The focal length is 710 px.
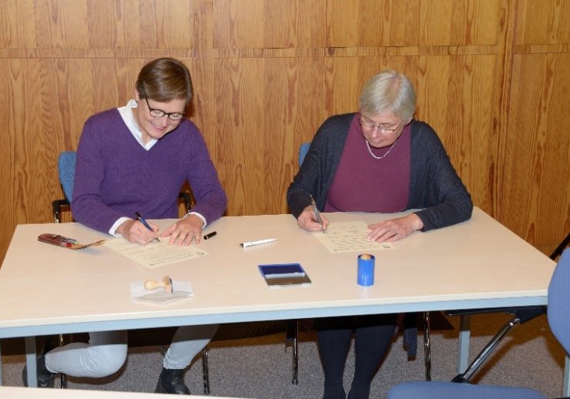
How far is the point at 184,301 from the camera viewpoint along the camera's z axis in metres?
1.96

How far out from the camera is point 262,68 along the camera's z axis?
3887 millimetres

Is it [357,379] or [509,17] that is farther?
[509,17]

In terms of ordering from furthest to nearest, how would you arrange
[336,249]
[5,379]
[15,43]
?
1. [15,43]
2. [5,379]
3. [336,249]

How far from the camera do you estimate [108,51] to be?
3.70m

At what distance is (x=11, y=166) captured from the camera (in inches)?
149

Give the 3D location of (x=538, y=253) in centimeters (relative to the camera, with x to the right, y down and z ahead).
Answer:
(84, 18, 236)

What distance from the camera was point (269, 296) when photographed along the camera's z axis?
2.00 m

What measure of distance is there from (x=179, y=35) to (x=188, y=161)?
1108mm

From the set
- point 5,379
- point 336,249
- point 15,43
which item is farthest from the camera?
point 15,43

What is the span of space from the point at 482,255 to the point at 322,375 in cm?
106

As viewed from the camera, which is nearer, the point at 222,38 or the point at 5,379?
the point at 5,379

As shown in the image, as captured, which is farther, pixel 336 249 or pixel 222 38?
pixel 222 38

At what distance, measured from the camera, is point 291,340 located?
124 inches

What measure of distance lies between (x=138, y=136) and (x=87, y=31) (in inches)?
45.9

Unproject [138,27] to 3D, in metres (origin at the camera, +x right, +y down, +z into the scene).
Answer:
(-0.76, -0.90, 3.71)

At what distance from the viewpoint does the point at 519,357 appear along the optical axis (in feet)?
10.7

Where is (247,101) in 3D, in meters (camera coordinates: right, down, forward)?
(-0.21, -0.54, 3.93)

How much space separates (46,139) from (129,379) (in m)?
1.45

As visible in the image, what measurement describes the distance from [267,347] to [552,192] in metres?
2.18

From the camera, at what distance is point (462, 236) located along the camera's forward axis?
256 cm

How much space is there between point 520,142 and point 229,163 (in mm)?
1760

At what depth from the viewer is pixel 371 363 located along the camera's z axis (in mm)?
2652
